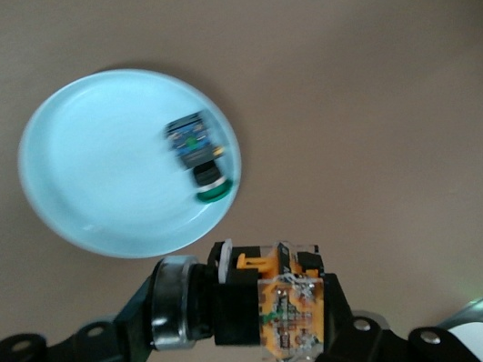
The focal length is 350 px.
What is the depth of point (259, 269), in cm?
13.5
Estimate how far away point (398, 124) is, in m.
0.37
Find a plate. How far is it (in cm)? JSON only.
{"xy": [81, 169], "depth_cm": 32.1}
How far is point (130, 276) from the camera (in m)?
0.38
